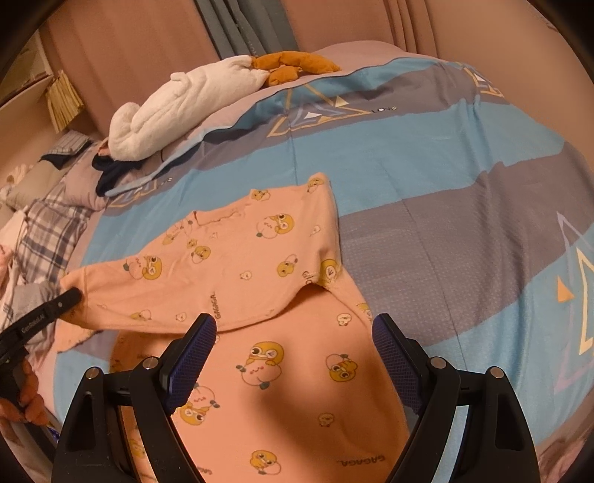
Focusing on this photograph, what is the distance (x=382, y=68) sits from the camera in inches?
15.91

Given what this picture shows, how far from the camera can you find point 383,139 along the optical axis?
1.104 ft

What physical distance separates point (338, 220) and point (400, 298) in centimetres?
11.7

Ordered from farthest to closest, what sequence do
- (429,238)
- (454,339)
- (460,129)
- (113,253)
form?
1. (113,253)
2. (460,129)
3. (429,238)
4. (454,339)

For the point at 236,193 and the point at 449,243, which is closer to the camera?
the point at 449,243

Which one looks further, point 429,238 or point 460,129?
point 460,129

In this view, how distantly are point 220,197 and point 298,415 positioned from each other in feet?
1.130

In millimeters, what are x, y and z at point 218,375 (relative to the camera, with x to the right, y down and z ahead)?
(-74, 113, 188)

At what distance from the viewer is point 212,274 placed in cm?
26.6

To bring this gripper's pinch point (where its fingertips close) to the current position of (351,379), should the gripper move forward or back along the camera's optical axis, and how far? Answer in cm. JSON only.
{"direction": "forward", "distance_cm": 2.6}

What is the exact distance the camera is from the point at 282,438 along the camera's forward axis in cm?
13.9

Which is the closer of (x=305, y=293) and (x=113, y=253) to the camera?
(x=305, y=293)

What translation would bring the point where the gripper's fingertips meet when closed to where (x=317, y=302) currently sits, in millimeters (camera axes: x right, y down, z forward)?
(18, 6, 76)

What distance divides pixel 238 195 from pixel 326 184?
0.489ft

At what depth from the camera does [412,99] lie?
397mm

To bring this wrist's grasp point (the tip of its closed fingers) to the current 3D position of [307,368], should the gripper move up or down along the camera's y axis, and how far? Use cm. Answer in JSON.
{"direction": "down", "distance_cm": 5.6}

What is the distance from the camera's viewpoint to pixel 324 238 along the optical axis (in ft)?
0.769

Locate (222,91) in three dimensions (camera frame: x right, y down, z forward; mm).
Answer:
(-215, -477, 519)

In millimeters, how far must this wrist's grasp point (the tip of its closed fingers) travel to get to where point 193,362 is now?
65

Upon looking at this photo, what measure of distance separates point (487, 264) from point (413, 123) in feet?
1.063

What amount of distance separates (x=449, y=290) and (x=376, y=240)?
0.091 m

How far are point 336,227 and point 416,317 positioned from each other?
12.8 centimetres

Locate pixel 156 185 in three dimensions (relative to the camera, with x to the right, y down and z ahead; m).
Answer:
(-0.395, -0.197, 0.541)

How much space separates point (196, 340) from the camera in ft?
0.291

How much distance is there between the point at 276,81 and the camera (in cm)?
57.7

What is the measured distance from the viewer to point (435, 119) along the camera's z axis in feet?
1.100

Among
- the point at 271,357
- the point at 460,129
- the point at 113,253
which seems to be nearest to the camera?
the point at 271,357
